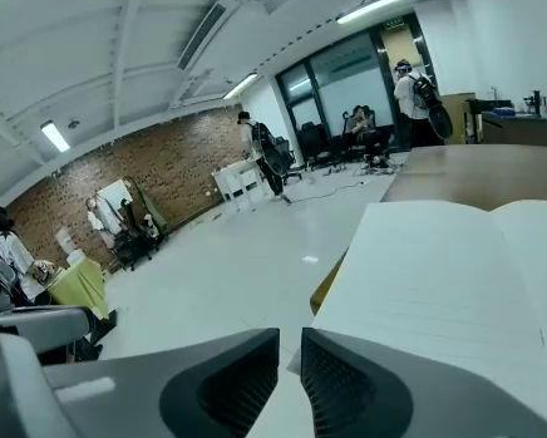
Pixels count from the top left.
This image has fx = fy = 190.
A straight line from the surface at [306, 195] to the surface at [211, 283] would be 1.84 metres long.
In the comparison between the surface at [349, 206] and the surface at [284, 296], the closer to the camera is the surface at [284, 296].
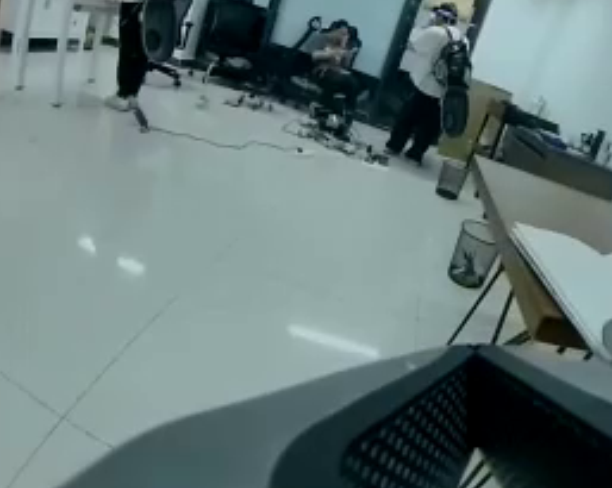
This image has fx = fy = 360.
A straight line from the surface at [415, 94] to the surface at [372, 308] would be 2.10 metres long.
In the comparison between the surface at [246, 103] and the surface at [536, 332], the closer to the camera is the surface at [536, 332].
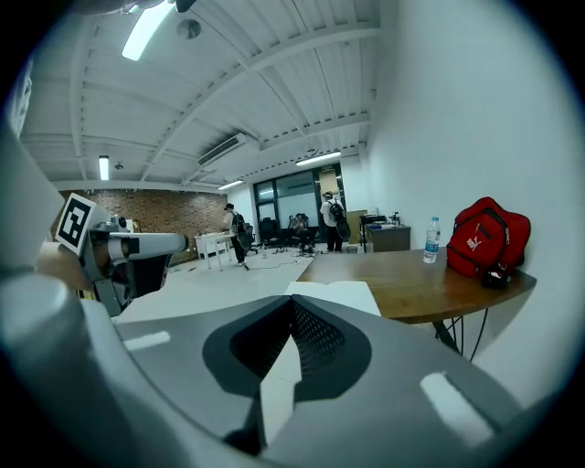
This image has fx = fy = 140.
A straight line from the surface at [366, 122] to the surface at [175, 138] would be 3.68 metres long.
In the comparison between the surface at [366, 122] and the surface at [238, 228], the closer to the camera is the surface at [366, 122].
